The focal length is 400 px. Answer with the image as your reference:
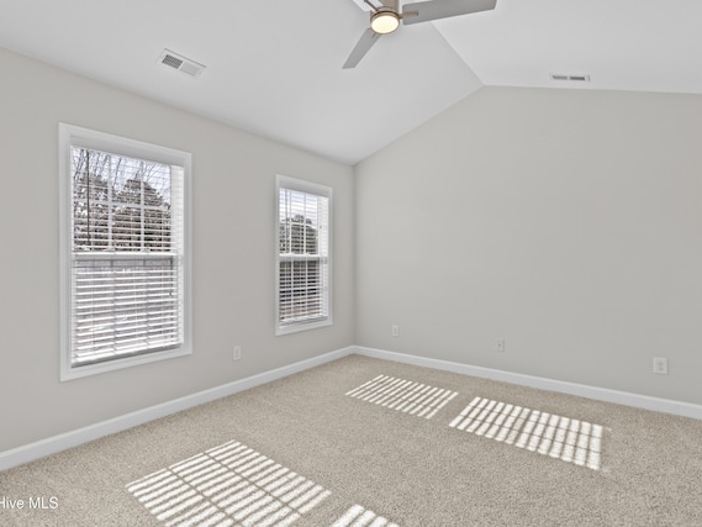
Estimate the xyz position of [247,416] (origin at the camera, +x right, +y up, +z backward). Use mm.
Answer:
(-817, -1204, -3113)

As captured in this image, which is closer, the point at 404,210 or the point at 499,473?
the point at 499,473

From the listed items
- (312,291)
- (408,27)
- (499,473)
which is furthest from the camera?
(312,291)

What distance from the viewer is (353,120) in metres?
4.02

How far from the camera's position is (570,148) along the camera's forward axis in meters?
3.67

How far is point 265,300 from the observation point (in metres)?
3.96

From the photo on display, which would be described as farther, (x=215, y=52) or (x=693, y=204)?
(x=693, y=204)

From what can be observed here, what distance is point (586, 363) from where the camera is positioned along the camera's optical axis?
3638 millimetres

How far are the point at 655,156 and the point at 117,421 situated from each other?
4.62 metres

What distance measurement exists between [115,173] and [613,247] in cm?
405

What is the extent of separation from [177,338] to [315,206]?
2159 mm

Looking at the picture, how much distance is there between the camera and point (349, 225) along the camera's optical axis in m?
5.08

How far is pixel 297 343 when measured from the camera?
435 centimetres

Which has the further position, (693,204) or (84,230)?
(693,204)

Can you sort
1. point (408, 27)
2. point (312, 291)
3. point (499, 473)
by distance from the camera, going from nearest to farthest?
1. point (499, 473)
2. point (408, 27)
3. point (312, 291)

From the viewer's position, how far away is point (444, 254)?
442cm

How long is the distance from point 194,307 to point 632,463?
10.6ft

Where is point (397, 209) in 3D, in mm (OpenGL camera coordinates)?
(553, 642, -4747)

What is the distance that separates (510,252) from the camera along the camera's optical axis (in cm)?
401

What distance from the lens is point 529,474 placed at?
232cm

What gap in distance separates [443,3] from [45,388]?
320 cm

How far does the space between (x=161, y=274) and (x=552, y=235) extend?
136 inches

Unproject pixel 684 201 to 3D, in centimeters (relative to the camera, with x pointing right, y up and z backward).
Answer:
(263, 49, -322)
